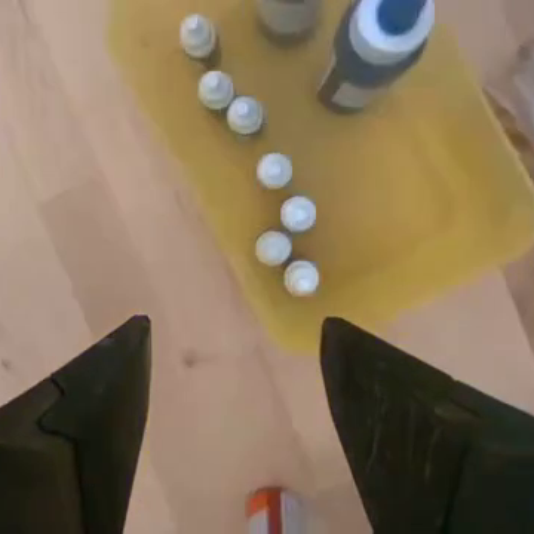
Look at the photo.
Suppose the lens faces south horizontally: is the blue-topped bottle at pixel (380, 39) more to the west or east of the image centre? west
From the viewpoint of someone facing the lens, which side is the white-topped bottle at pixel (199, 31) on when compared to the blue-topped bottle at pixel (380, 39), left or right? right
